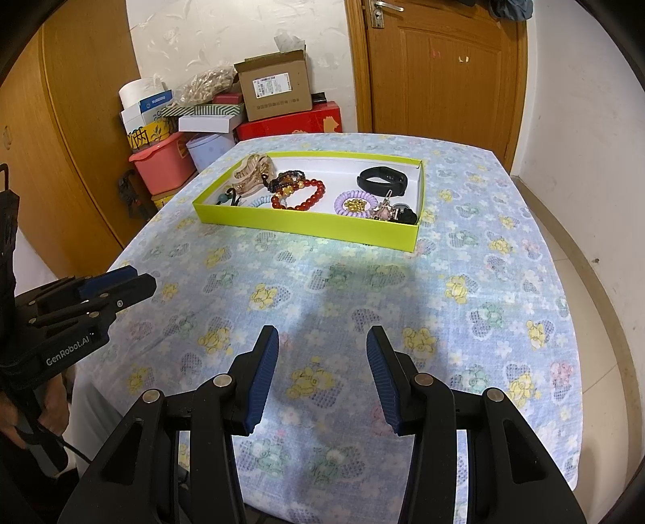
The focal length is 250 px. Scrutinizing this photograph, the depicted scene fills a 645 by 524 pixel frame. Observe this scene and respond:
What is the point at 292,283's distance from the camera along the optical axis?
0.221 m

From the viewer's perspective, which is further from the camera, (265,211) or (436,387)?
(265,211)

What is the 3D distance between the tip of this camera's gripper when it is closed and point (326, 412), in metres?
0.059

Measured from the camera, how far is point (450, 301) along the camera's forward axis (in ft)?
0.612

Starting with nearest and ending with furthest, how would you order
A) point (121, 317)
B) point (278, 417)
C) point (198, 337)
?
1. point (278, 417)
2. point (198, 337)
3. point (121, 317)

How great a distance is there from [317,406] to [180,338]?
13.5 cm

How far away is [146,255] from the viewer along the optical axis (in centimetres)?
28.5

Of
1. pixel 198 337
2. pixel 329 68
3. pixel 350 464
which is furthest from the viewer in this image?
pixel 329 68

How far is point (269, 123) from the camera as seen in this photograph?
0.785 meters

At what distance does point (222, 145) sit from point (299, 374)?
864mm

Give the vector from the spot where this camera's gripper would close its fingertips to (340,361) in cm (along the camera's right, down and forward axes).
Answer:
(1.3, 2.8, 3.9)

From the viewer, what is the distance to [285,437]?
134mm

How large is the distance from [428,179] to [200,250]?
0.320 meters

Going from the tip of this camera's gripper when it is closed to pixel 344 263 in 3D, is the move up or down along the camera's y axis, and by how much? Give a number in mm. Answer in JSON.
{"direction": "up", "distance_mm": 43}

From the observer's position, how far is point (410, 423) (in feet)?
0.204

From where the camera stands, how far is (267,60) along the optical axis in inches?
23.88

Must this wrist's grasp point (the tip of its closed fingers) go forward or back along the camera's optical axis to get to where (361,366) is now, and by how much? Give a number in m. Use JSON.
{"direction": "forward", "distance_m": 0.034}

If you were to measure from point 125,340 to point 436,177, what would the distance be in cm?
44.8

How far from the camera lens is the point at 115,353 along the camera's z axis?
18.4 centimetres

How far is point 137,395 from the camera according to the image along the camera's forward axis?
154 millimetres

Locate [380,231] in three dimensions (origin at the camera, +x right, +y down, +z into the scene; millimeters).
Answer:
(56, -36, 221)

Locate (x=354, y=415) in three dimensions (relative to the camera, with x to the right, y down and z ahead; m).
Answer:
(0.022, 0.094, 0.141)

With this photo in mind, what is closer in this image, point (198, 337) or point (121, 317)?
point (198, 337)

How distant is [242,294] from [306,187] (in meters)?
0.181

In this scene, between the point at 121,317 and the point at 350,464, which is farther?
the point at 121,317

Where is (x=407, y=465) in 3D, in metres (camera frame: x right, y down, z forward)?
(0.054, 0.121, 0.111)

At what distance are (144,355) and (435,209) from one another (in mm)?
352
